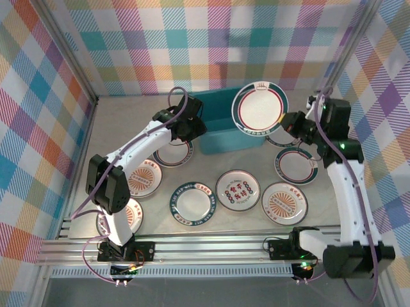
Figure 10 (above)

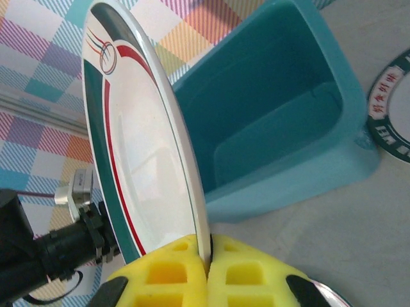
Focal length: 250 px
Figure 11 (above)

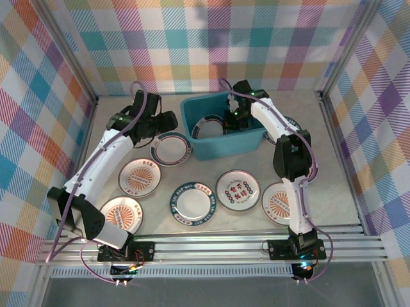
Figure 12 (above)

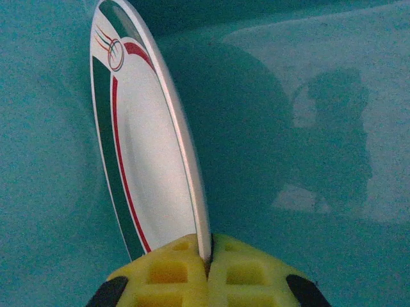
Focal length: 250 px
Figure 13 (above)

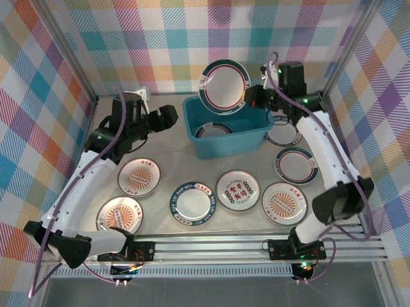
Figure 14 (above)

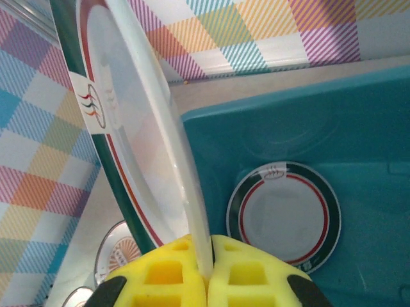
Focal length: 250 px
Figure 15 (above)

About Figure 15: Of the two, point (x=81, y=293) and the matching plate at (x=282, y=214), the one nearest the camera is the matching plate at (x=282, y=214).
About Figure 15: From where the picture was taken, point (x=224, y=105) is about 0.326 metres away.
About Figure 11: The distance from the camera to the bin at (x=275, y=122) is 0.469 metres.
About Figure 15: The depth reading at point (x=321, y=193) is 0.372 metres.
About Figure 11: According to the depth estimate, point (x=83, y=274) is 0.816 metres from the camera.
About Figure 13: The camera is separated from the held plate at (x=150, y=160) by 0.154 metres.
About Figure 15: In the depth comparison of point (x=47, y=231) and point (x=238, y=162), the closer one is point (x=238, y=162).
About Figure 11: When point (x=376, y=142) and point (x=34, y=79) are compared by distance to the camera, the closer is point (x=376, y=142).
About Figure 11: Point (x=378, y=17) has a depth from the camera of 0.395 metres.
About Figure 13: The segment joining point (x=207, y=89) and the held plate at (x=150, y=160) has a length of 0.063 metres.
